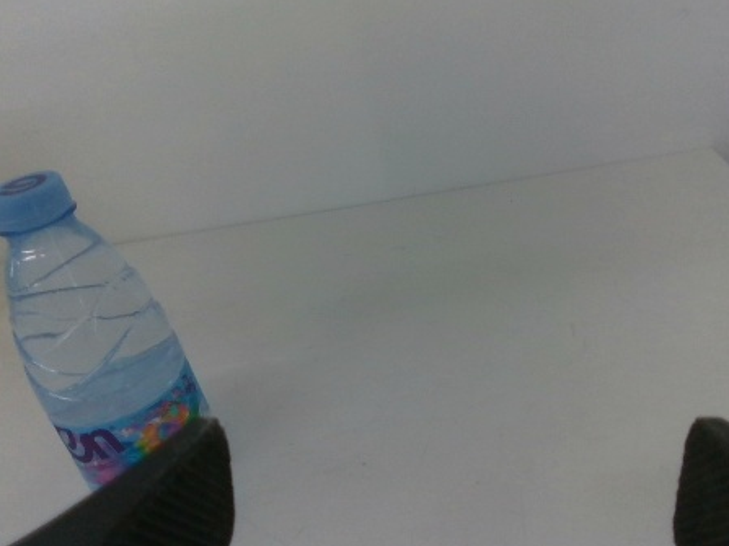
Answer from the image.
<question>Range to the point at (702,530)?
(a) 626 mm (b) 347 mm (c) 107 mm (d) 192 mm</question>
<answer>c</answer>
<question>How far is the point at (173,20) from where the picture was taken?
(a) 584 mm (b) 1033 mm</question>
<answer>a</answer>
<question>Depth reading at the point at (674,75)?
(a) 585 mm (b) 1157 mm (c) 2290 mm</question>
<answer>a</answer>
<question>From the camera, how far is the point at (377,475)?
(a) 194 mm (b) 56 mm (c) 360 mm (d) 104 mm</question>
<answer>c</answer>
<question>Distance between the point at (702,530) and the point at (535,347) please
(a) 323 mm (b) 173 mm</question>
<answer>a</answer>
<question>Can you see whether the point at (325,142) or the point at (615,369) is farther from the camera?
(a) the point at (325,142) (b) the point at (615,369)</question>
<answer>a</answer>
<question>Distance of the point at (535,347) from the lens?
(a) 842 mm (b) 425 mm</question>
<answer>b</answer>
